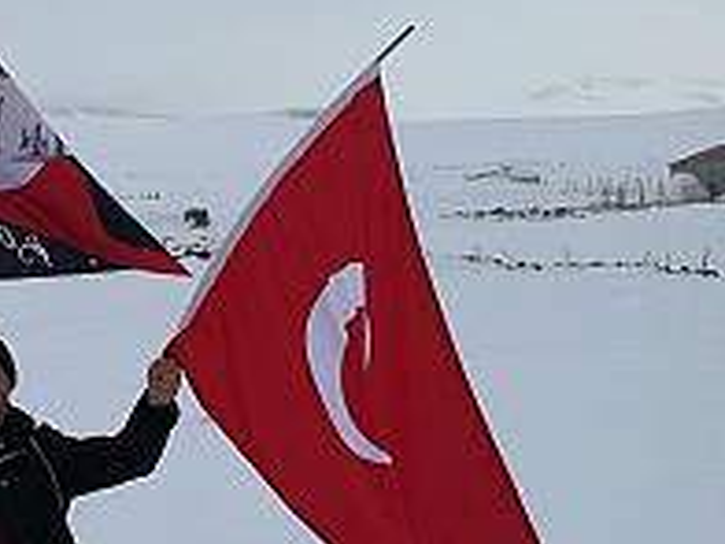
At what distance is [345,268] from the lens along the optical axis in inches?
133

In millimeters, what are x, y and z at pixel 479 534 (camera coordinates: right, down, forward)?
(225, 509, 3453)

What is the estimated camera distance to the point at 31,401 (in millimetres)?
9219

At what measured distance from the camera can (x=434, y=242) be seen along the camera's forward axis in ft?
44.7

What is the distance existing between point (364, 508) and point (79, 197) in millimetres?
803

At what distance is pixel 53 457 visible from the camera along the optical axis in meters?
3.15

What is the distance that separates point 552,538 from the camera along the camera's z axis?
716 cm

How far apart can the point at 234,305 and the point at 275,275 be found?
103mm

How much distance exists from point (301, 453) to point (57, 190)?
690 millimetres

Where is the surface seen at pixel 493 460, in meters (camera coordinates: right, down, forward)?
(0.25, 0.36, 3.44)

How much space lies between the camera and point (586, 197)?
48.0 feet

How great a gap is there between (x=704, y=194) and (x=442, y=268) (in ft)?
8.33

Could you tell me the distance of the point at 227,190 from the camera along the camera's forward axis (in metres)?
13.8

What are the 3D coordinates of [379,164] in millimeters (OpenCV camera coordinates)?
(29, -203, 3404)

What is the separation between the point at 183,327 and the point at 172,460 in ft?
17.3

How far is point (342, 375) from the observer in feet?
11.0

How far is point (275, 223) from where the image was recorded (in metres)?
3.31

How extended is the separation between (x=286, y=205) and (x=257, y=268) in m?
0.13
